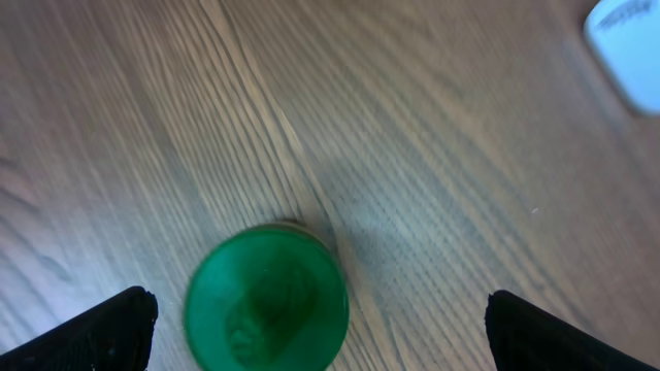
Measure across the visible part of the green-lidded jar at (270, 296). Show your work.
True size ≈ 6.2 cm
Edges: (187, 296), (347, 296)
Apparent size = 347 − 187 = 160 px
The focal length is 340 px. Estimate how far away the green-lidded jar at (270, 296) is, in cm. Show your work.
Depth = focal length × true size ÷ apparent size = 340 × 6.2 ÷ 160 = 13.2 cm
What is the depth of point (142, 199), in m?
0.213
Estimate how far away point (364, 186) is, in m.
0.223
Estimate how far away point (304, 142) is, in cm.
22.3
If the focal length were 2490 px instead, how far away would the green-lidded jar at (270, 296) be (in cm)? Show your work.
Depth = focal length × true size ÷ apparent size = 2490 × 6.2 ÷ 160 = 96.5 cm
